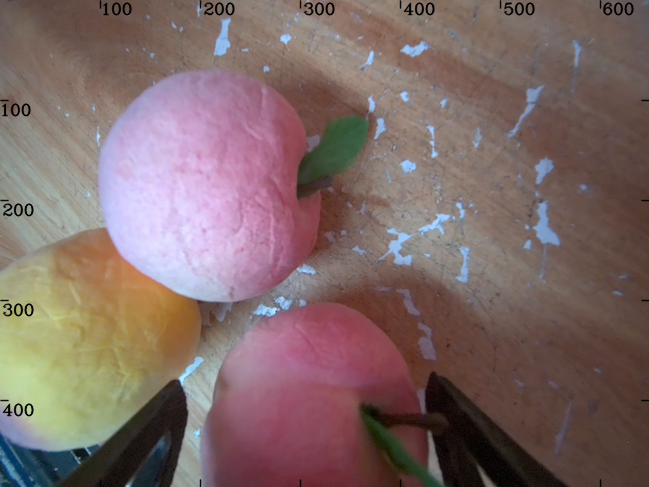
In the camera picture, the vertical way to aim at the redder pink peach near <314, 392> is up.
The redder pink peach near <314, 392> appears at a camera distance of 0.07 m.
